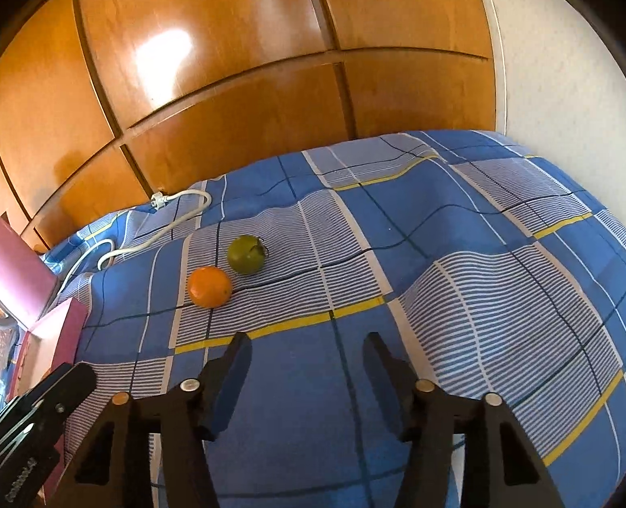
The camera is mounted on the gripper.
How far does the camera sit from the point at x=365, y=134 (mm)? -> 411
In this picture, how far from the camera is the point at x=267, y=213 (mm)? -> 268
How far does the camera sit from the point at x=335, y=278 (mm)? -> 185
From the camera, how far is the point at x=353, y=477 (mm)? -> 78
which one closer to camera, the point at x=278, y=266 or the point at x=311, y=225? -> point at x=278, y=266
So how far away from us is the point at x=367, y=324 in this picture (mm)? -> 149
